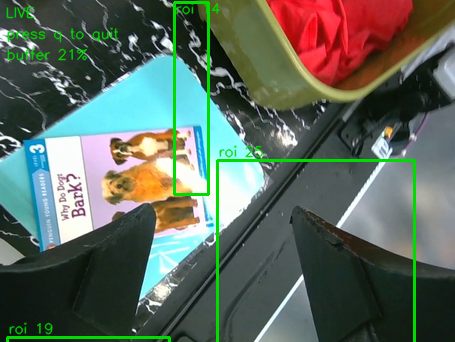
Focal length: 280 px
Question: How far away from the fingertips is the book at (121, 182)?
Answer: About 10.7 inches

